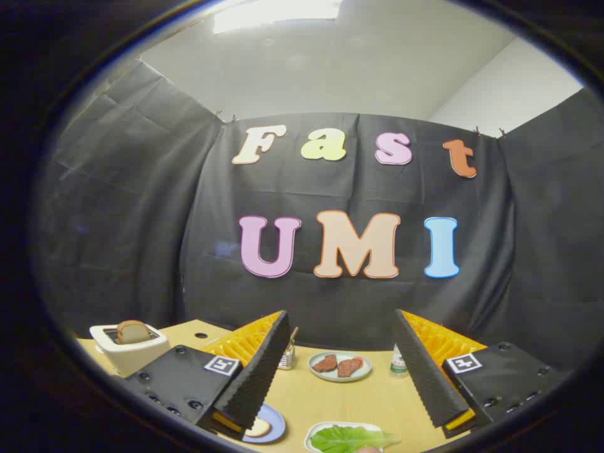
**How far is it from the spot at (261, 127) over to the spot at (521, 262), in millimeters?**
1719 mm

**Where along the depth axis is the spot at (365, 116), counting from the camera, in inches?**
40.3 in

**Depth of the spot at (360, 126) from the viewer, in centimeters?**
100.5 cm

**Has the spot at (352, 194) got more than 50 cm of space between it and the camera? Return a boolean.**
true

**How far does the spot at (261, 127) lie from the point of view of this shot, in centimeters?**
115.6 cm

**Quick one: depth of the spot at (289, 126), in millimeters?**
1111 mm

